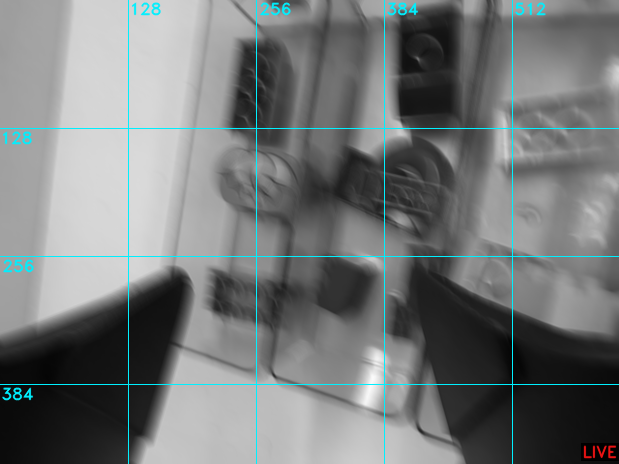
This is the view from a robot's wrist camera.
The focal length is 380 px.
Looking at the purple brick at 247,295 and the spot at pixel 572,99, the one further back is the purple brick at 247,295.
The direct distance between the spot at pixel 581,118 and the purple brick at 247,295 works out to 21.4 centimetres.
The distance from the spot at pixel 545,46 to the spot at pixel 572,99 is 4.6 centimetres.
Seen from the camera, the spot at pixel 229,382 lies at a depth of 28.3 centimetres.
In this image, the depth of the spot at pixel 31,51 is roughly 33.6 centimetres.
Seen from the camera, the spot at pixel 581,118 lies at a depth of 18.4 centimetres.
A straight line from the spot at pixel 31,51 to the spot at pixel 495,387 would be 43.5 centimetres long.
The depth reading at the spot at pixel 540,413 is 6.8 centimetres.
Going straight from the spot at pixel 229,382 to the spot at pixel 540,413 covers 25.1 centimetres.
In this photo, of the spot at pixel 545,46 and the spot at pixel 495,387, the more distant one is the spot at pixel 545,46.
